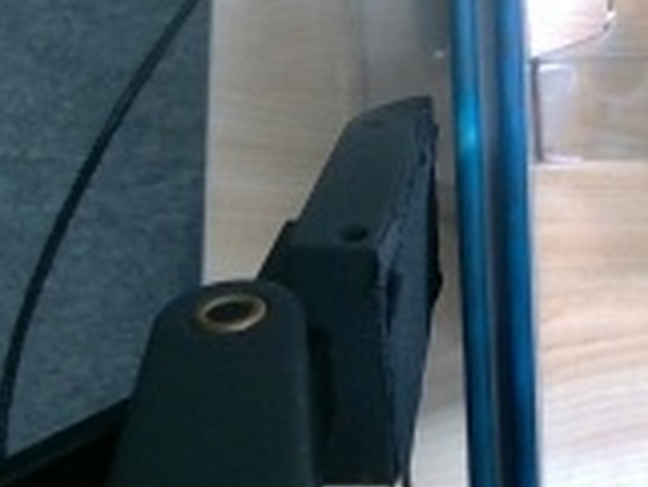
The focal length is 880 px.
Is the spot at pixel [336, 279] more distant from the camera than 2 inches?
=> yes
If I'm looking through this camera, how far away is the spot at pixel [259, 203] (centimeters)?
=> 36
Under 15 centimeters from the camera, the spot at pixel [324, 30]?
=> no
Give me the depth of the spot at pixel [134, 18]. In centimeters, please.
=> 97
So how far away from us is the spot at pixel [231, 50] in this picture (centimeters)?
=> 35
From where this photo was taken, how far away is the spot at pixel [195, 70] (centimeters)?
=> 98
